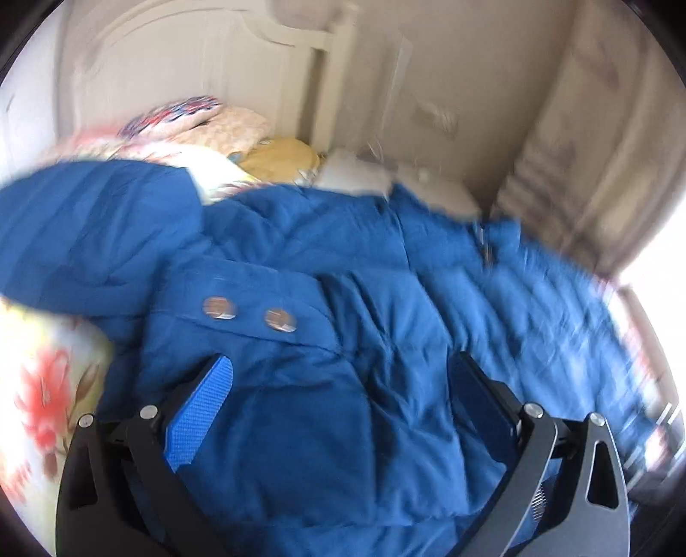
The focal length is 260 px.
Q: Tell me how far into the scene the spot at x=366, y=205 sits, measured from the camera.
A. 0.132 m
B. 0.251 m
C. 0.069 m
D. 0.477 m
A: B
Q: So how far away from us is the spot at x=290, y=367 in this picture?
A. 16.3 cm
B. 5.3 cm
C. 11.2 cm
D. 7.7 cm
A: C
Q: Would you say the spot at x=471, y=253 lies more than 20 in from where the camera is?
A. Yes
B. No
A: B
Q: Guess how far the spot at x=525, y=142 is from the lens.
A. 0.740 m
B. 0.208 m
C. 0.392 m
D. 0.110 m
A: A
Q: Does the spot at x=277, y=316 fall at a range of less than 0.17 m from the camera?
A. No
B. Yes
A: B
